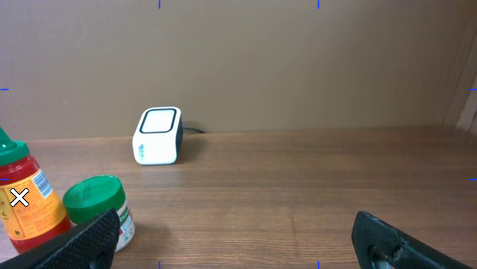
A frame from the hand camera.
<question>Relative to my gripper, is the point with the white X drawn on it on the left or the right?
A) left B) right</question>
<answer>A) left</answer>
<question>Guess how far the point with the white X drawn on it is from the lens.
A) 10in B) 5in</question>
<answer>A) 10in</answer>
